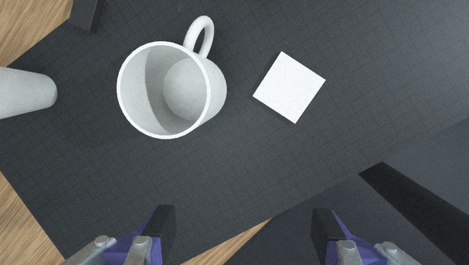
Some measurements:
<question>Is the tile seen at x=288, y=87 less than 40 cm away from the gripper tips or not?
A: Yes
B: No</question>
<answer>A: Yes</answer>
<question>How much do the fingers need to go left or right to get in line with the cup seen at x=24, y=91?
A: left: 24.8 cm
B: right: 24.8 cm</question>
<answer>A: left: 24.8 cm</answer>
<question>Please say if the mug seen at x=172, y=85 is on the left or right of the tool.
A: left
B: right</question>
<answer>A: left</answer>
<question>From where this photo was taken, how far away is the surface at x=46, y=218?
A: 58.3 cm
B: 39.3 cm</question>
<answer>B: 39.3 cm</answer>
